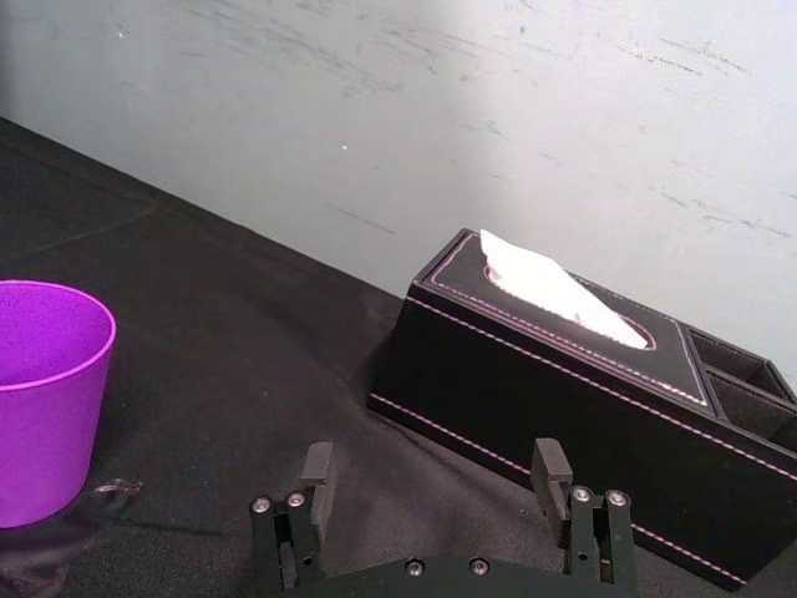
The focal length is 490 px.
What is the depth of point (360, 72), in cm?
64.0
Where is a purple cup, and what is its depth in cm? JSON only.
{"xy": [56, 329], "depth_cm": 20.5}
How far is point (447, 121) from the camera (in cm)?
62.6
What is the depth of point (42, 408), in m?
0.162
